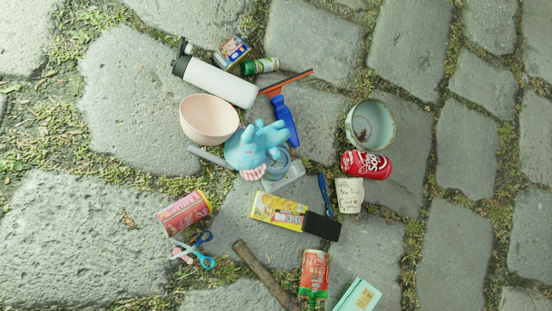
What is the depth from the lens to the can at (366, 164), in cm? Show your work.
Opposite edges: (340, 159), (391, 170)
True span across the view ≈ 15.5 cm
Span in the image = √((391 - 340)² + (170 - 159)²) = 52 px
Focal length ≈ 400 px
Distance from the camera = focal length · true span / span in the image = 400 · 15.5 / 52 = 119.2 cm
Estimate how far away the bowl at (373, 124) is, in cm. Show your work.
Opposite edges: (369, 97), (369, 152)
True span across the view ≈ 16.2 cm
Span in the image = 152 - 97 = 55 px
Distance from the camera = focal length · true span / span in the image = 400 · 16.2 / 55 = 117.8 cm
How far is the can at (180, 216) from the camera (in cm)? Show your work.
Opposite edges: (162, 226), (207, 199)
True span across the view ≈ 12.8 cm
Span in the image = √((207 - 162)² + (226 - 199)²) = 52 px
Distance from the camera = focal length · true span / span in the image = 400 · 12.8 / 52 = 98.5 cm
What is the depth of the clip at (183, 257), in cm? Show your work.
Opposite edges: (173, 249), (193, 262)
True span across the view ≈ 5.8 cm
Span in the image = √((193 - 173)² + (262 - 249)²) = 24 px
Distance from the camera = focal length · true span / span in the image = 400 · 5.8 / 24 = 96.7 cm
